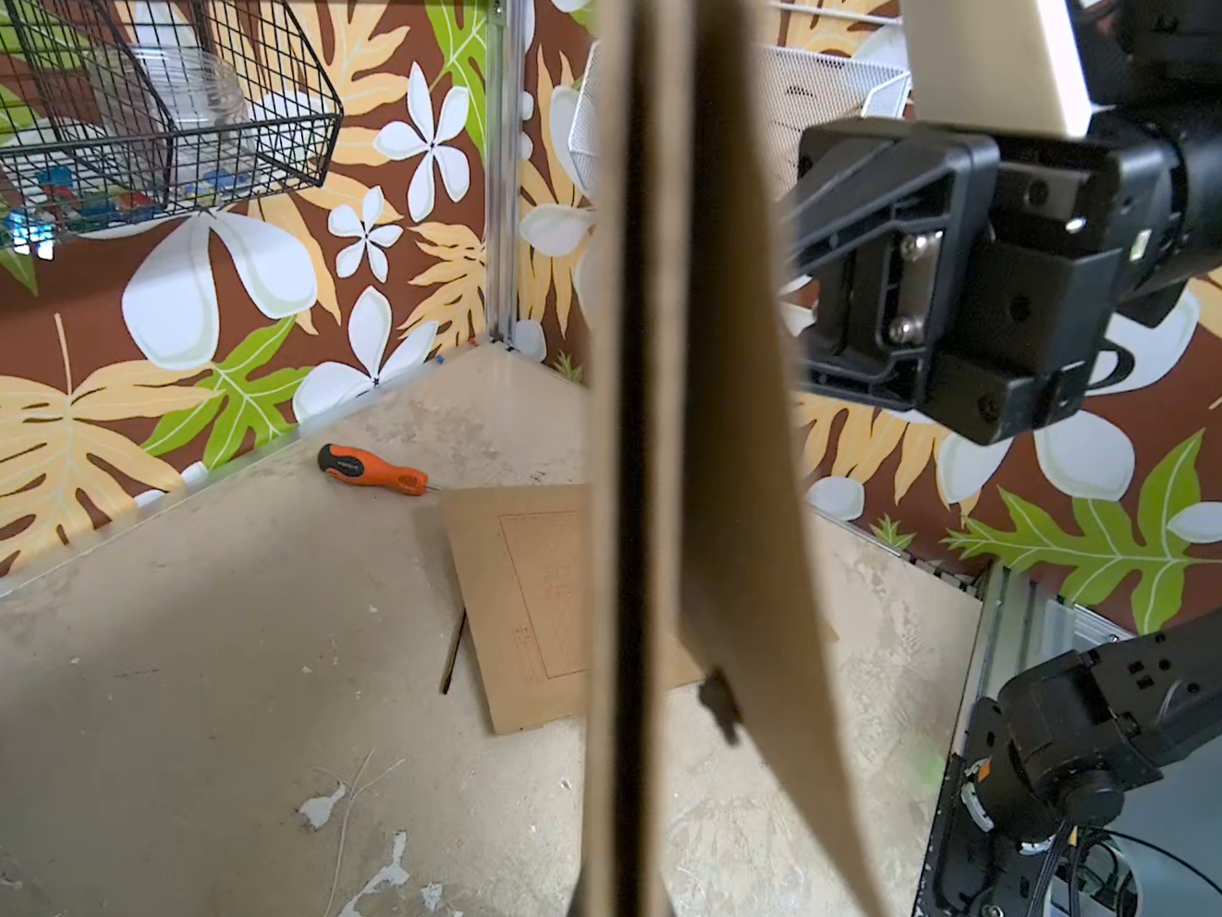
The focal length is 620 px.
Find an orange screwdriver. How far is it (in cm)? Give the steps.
Pixel: (350, 464)
Edge pixels: (318, 457), (428, 484)
Apparent size = √((428 - 318)² + (484 - 457)²) = 113 px
Real size ≈ 11.1 cm
Depth = focal length × real size / apparent size = 620 × 11.1 / 113 = 60.9 cm
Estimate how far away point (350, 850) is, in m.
0.411
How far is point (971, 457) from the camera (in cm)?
67.5
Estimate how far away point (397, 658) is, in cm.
51.4
